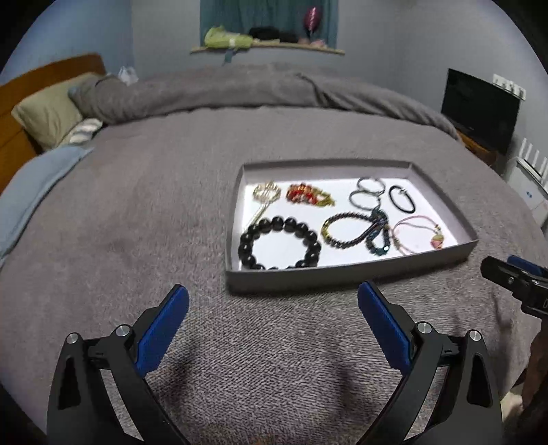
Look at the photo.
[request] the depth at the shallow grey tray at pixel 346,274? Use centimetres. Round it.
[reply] around 17 cm
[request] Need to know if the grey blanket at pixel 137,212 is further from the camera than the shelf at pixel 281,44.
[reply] nope
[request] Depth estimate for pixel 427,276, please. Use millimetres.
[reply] around 179 mm
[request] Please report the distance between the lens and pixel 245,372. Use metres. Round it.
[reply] around 0.12 m
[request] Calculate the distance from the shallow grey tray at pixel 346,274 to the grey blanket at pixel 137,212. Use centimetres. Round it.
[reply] around 28 cm
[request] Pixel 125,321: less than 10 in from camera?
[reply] yep
